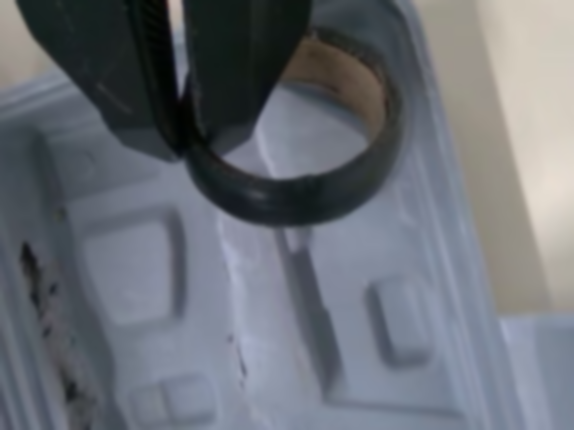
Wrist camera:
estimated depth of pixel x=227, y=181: 9 centimetres
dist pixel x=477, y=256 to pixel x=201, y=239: 6 centimetres
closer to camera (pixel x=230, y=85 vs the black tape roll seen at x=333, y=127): pixel x=230, y=85
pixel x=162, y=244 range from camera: 13 centimetres
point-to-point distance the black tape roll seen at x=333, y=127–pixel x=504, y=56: 4 centimetres
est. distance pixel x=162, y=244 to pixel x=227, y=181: 5 centimetres
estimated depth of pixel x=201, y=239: 13 centimetres
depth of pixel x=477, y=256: 11 centimetres
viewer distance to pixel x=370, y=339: 12 centimetres
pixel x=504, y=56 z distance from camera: 12 centimetres
